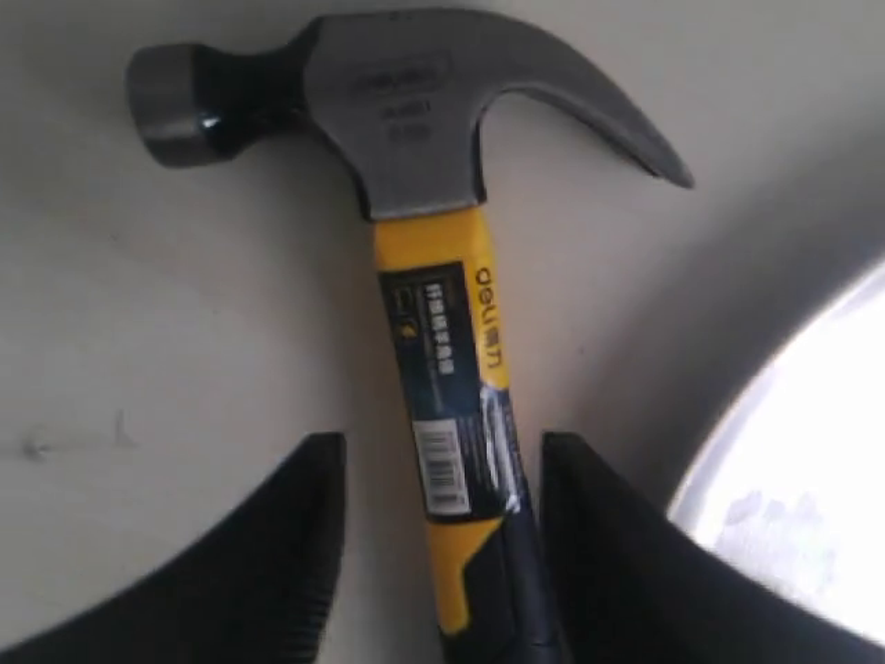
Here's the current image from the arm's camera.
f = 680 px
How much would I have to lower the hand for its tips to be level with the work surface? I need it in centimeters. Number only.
4.7
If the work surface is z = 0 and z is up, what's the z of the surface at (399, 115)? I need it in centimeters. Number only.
2.5
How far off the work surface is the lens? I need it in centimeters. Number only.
15.6
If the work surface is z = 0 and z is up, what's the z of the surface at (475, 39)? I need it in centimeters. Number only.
2.4
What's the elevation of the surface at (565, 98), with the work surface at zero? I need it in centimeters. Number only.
1.9
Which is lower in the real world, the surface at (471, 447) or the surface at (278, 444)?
surface at (278, 444)
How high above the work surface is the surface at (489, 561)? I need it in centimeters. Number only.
2.4
